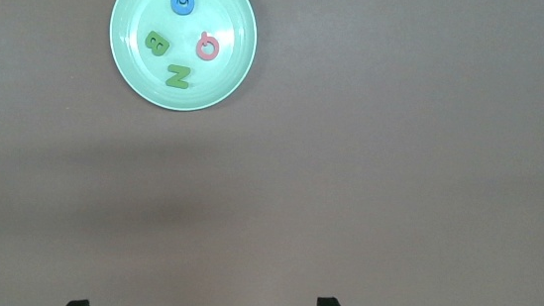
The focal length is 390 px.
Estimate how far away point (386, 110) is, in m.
0.557
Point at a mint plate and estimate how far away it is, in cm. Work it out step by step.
Position in the image: (129, 0)
Endpoints: (109, 34), (257, 34)
Apparent size = 257 - 109 = 148 px
True size ~ 20.0 cm
Depth = focal length * true size / apparent size = 390 * 20.0 / 148 = 52.7 cm
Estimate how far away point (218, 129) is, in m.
0.565
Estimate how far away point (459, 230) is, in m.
0.595
